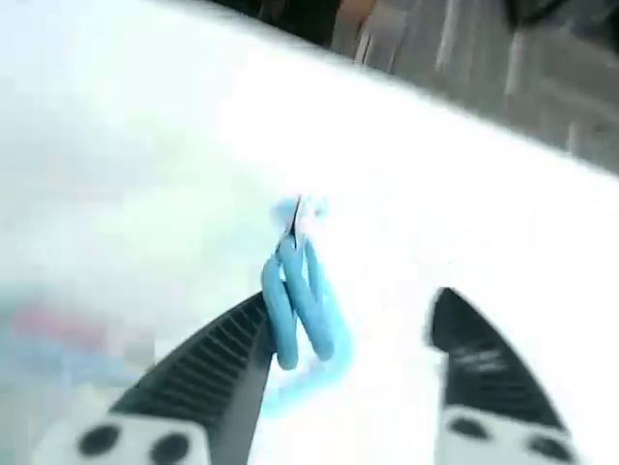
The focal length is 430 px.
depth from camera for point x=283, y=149 about 32.1 cm
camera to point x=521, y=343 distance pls about 33.5 cm
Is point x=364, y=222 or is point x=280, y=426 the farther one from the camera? point x=364, y=222
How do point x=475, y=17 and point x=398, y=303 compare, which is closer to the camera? point x=398, y=303
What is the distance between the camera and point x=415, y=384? about 30.5 cm
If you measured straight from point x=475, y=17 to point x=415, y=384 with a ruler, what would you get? about 155.0 cm
